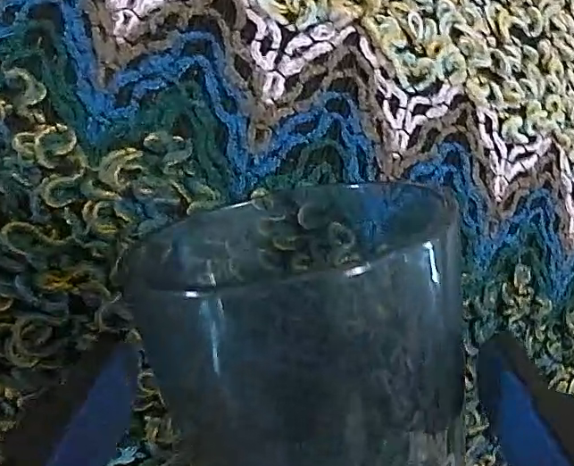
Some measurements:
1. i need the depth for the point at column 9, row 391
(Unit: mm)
The point at column 9, row 391 sits about 121mm away.
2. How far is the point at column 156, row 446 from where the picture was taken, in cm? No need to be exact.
I'd estimate 14cm.
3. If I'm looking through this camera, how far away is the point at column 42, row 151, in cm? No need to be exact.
I'd say 12cm.
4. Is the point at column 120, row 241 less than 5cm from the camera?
No.
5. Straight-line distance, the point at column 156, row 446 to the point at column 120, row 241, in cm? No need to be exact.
It comes to 6cm.
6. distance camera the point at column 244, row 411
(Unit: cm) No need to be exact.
Close to 8cm.
